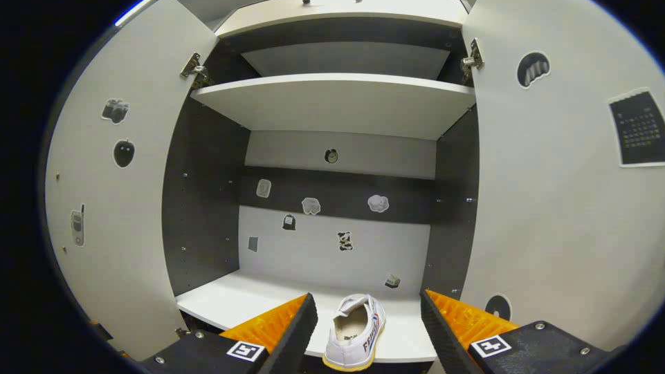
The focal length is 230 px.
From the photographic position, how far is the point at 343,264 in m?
0.52

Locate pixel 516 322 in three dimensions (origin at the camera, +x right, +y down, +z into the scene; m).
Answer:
(0.137, 0.122, 0.092)

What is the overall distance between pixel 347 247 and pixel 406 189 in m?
0.22

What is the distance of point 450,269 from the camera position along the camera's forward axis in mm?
307

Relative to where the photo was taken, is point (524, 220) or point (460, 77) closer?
point (524, 220)

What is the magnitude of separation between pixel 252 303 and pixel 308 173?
1.230 feet

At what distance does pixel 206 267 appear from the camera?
0.43 metres

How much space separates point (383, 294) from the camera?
48.6 cm

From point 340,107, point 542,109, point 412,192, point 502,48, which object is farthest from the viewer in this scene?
point 412,192

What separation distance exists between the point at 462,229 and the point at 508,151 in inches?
7.04

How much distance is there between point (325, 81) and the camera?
298mm

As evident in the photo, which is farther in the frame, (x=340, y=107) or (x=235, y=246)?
(x=235, y=246)

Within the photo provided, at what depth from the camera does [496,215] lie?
0.17m

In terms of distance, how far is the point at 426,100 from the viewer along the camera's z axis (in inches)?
12.15

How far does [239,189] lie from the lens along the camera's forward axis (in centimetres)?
57.1

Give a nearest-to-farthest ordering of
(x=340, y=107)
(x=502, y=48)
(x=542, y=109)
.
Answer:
(x=542, y=109) < (x=502, y=48) < (x=340, y=107)

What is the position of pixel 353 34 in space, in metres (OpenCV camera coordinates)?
(0.026, -0.344, 0.339)

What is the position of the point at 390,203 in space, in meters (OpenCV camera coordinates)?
(0.137, 0.045, 0.510)

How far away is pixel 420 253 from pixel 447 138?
0.31 metres

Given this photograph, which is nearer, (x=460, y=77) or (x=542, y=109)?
(x=542, y=109)

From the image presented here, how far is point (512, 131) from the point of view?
15.0cm

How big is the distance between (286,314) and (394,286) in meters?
0.46

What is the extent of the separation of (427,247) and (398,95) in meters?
0.40
